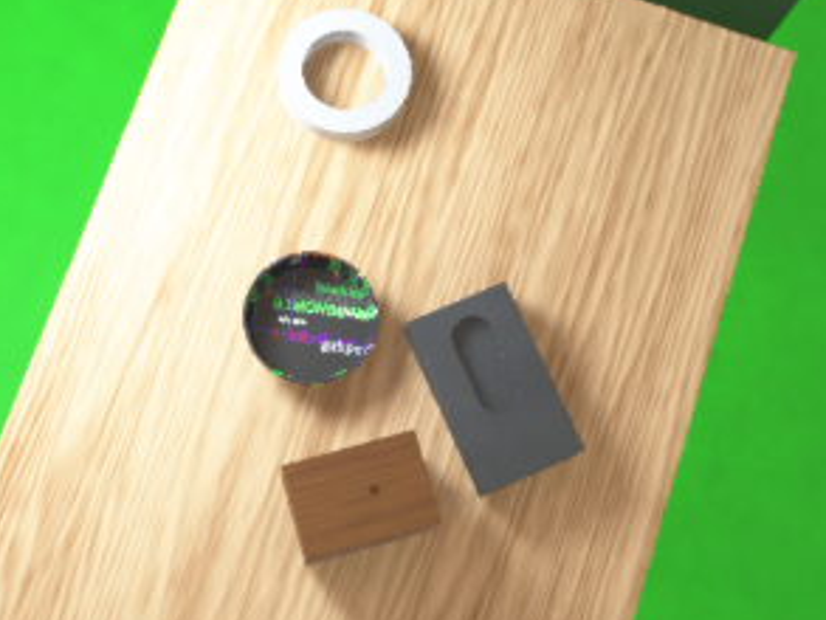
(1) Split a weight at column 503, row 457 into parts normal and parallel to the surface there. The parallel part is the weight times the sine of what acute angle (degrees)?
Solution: 0°.
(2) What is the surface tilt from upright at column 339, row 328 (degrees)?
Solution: 90°.
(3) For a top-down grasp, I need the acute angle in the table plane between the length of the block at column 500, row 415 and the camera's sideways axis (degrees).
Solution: 66°.
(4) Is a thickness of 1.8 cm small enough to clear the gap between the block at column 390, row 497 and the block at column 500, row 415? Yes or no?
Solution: Yes.
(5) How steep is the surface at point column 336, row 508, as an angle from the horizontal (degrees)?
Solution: 0°.
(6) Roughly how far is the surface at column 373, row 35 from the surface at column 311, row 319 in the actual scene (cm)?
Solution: 25.9 cm.
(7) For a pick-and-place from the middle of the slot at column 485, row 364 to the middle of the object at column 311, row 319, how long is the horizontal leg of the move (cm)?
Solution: 15.0 cm.
